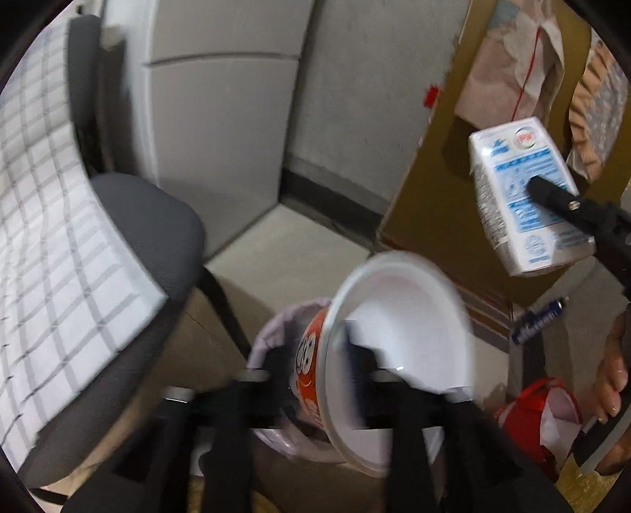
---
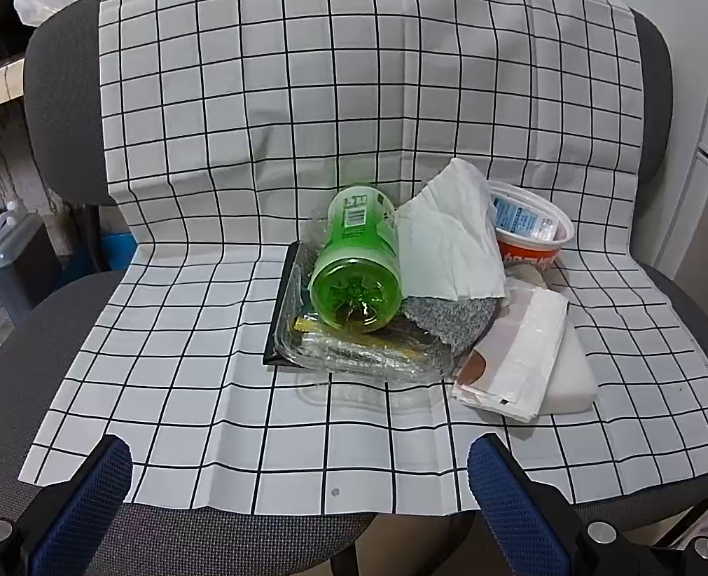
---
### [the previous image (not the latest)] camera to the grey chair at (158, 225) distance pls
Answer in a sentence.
Looking through the camera, the grey chair at (158, 225) is about 18.9 cm away.

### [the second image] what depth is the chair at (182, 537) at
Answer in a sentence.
Looking through the camera, the chair at (182, 537) is about 23.6 cm away.

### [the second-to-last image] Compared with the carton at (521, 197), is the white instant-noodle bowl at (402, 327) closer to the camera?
no

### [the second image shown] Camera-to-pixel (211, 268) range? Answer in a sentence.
Seen from the camera, pixel (211, 268) lies at a depth of 48.8 cm.

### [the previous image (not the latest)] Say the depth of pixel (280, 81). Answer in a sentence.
The photo places pixel (280, 81) at a depth of 54.6 cm.

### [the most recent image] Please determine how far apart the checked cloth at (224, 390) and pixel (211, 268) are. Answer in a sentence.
The checked cloth at (224, 390) and pixel (211, 268) are 19.7 cm apart.

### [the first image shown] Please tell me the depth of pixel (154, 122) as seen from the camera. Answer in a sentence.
Pixel (154, 122) sits 31.8 cm from the camera.

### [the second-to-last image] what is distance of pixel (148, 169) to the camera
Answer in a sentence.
Pixel (148, 169) appears at a camera distance of 39.6 cm.

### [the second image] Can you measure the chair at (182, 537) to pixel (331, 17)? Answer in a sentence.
The direct distance between the chair at (182, 537) and pixel (331, 17) works out to 48.0 cm.

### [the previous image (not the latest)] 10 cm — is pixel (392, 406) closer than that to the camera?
yes

